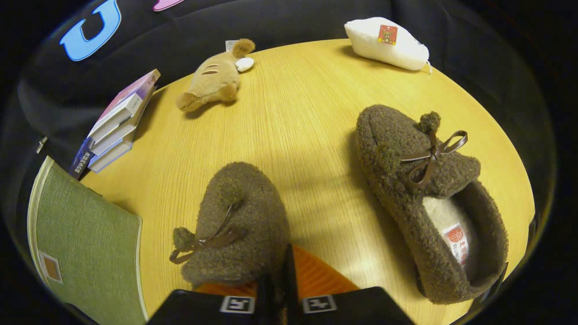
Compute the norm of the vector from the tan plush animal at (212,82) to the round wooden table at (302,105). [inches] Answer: 6.5 inches
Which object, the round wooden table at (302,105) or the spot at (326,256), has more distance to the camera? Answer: the round wooden table at (302,105)
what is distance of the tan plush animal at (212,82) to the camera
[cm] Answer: 29.1 centimeters
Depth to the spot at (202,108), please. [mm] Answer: 341 millimeters
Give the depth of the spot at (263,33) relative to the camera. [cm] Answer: 48.5 centimeters
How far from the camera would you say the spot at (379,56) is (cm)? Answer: 29.9 centimeters
